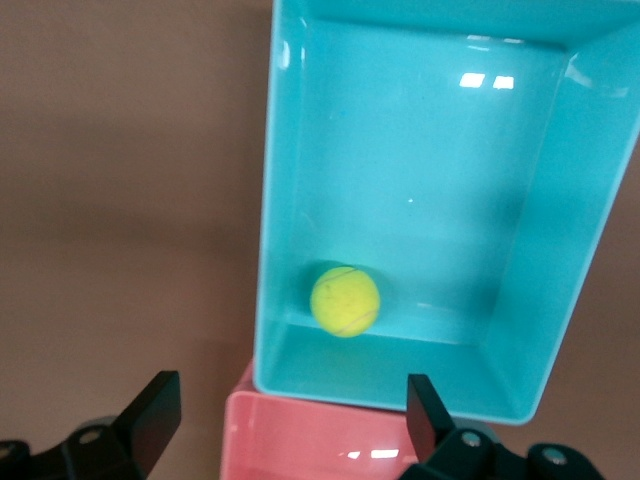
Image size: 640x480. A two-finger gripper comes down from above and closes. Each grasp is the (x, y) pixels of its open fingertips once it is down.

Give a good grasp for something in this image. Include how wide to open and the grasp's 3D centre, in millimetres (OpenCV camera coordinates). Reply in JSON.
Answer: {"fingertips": [[300, 295], [389, 296]], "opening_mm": 84, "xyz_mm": [21, 52, 367]}

